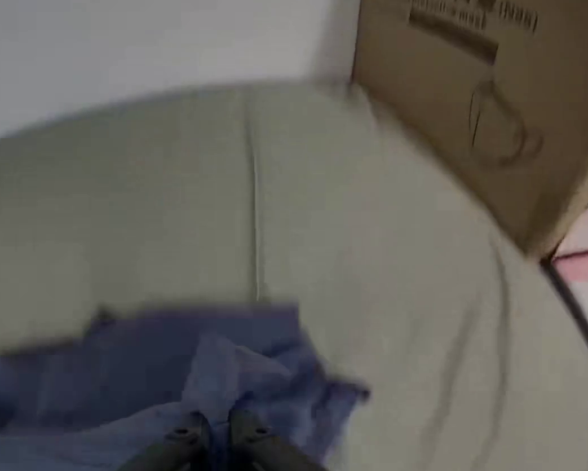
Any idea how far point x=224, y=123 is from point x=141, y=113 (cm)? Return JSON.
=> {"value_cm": 16.3}
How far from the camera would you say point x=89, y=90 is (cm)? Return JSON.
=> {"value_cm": 54.7}
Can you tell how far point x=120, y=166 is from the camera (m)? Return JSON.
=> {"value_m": 0.383}
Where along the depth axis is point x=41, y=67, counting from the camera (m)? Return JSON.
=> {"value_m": 0.461}
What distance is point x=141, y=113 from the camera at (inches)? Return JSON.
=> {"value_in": 19.6}
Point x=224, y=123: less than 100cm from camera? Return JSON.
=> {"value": true}
